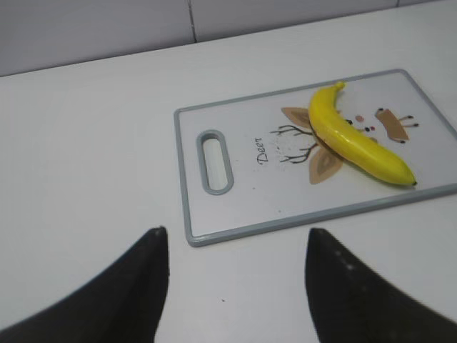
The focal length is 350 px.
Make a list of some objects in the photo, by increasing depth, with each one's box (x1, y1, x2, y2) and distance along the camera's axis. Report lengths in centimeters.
1. yellow banana: [308, 81, 416, 185], 41.0 cm
2. white cutting board: [175, 69, 457, 246], 43.2 cm

